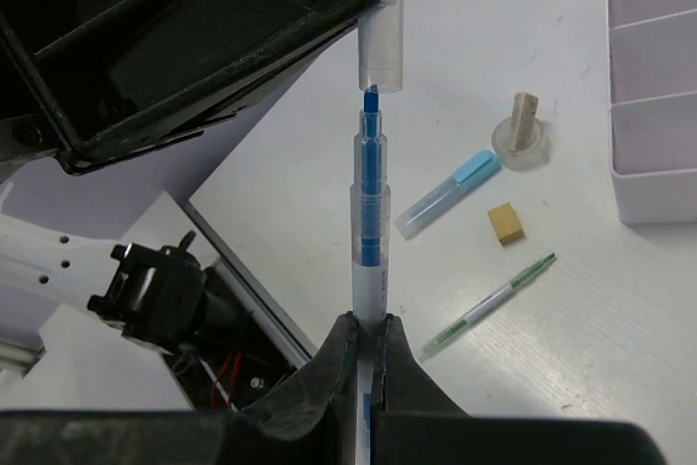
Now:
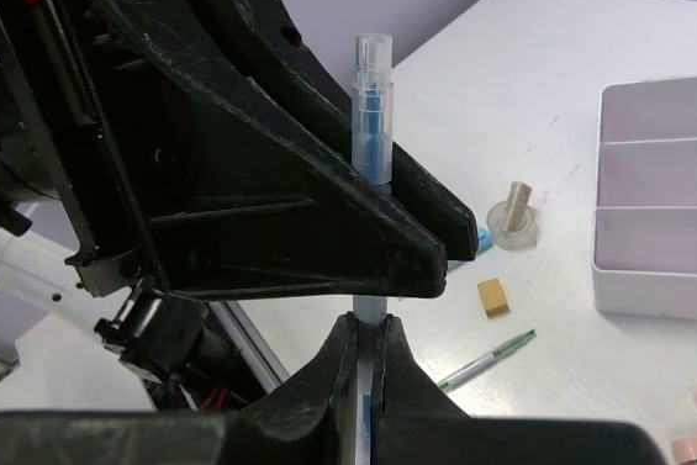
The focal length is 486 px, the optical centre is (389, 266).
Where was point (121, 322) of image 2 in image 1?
[116, 297]
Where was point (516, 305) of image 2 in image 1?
[531, 229]
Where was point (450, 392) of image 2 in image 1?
[469, 332]
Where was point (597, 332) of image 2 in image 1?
[624, 247]
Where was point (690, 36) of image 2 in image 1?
out of view
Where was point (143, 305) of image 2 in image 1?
[137, 276]
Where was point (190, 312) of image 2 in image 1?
[186, 278]
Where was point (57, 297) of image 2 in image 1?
[44, 279]
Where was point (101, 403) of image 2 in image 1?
[125, 381]
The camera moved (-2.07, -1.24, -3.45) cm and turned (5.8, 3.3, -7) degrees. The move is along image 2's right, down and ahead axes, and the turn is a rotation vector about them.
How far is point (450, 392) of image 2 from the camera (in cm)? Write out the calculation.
Same point in image 1: (469, 332)
Lens distortion: small
Corrected for the turn = (469, 332) rotated by (-5.8, -3.3, 7) degrees = (430, 390)
Disparity in x = 430 - 450 = -20 px
Pixels from centre = 430 - 389 = 41 px
Depth = (focal length × move right - pixels from centre × move ahead) / disparity = (486 × (-2.07) - 41 × (-3.45)) / (-20) = (-1006.02 - (-141.45)) / (-20) = -864.57 / (-20) = 43.2 cm
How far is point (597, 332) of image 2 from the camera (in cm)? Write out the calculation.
Same point in image 1: (624, 247)
Lens distortion: small
Corrected for the turn = (624, 247) rotated by (-5.8, -3.3, 7) degrees = (589, 323)
Disparity in y = 323 - 332 = -9 px, too small to triangulate
Depth by eye ≈ 42.6 cm
